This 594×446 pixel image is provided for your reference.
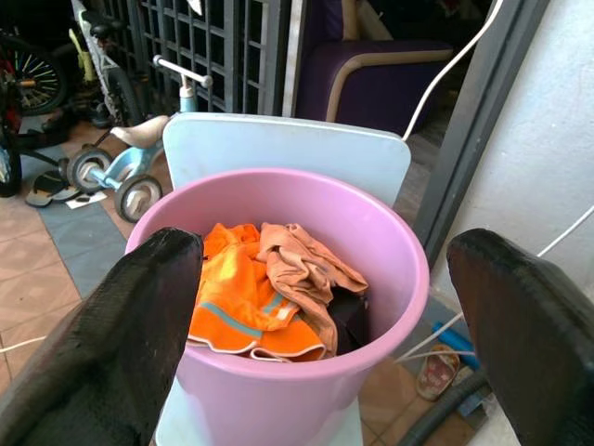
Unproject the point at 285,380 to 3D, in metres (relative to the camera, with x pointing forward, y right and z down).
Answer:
(0.282, -0.009, 0.121)

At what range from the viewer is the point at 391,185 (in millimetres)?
574

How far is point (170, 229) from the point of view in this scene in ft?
0.31

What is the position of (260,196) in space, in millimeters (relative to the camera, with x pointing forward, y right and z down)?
(548, -55, -33)

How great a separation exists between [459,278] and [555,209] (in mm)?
863

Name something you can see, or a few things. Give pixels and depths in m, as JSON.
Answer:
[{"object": "beige garment", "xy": [306, 269], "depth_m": 0.402}]

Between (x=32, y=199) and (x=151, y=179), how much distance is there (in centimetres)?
44.0

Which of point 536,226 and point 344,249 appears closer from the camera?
point 344,249

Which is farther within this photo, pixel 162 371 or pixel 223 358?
pixel 223 358

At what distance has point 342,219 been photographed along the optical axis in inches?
20.94

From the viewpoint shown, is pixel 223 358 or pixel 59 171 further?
pixel 59 171

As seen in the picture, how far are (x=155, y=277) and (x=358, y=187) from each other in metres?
0.52

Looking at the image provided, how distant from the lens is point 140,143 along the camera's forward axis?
4.287ft

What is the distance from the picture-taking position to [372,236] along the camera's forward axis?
49.9cm

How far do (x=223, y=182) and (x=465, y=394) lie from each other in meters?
0.78

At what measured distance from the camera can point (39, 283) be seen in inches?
42.06

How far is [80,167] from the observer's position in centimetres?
134.6

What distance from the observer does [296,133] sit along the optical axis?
1.795 ft
